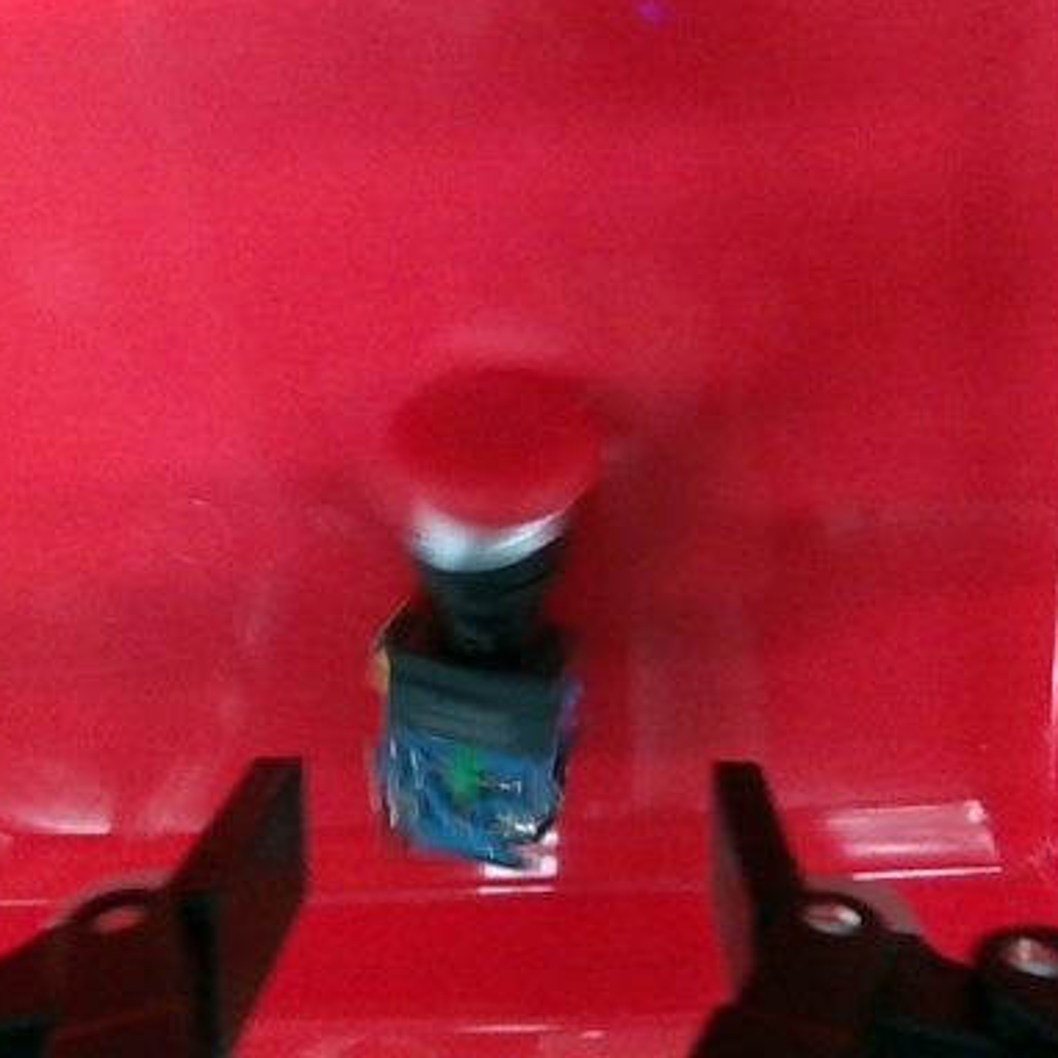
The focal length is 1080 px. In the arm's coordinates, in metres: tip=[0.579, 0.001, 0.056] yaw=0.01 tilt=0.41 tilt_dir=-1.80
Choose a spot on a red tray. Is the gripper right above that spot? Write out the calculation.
Red tray: pixel (15, 283)
Where the gripper would land: (547, 597)
Gap right in the picture ≈ -0.101 m
Gap up in the picture ≈ 0.059 m
Picture right, in the arm's axes = (cos(yaw), sin(yaw)) = (cos(0.01), sin(0.01)) = (1.000, 0.010)
Picture up, in the arm's axes = (-sin(yaw), cos(yaw)) = (-0.010, 1.000)
Move = gap right * picture right + gap up * picture up = -0.101 * (1.000, 0.010) + 0.059 * (-0.010, 1.000) = (-0.102, 0.058) m
Goal = tip + move = (0.579, 0.001) + (-0.102, 0.058) = (0.477, 0.059) m
Distance to move = sqrt((-0.102)^2 + 0.058^2) = 0.117 m
Lined up (within 0.02 m)? 0.117 >= 0.02, so no
